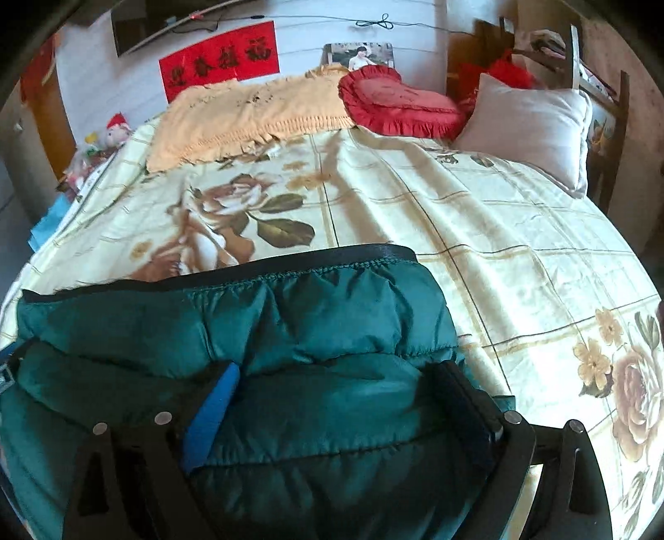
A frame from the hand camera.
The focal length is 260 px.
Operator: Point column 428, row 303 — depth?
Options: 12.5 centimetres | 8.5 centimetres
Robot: 12.5 centimetres
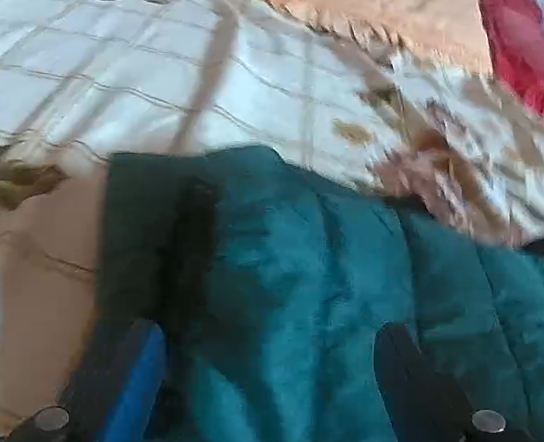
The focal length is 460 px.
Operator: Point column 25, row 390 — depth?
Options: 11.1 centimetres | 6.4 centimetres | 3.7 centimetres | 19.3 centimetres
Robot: 19.3 centimetres
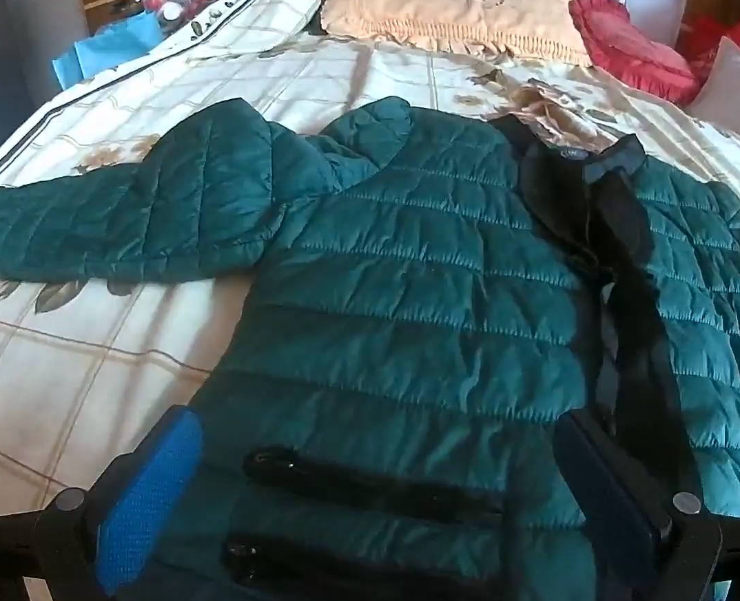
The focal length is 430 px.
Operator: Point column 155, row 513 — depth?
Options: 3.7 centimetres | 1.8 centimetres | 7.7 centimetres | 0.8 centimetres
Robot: 7.7 centimetres
